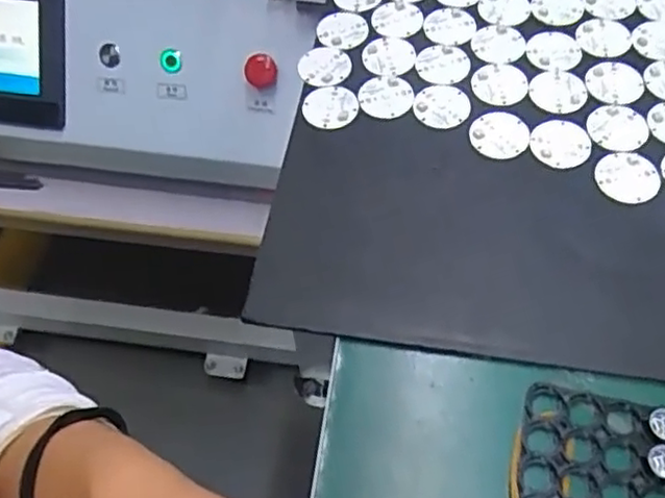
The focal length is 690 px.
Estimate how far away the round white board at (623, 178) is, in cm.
44.6
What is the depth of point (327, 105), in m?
0.489
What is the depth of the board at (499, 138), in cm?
46.9
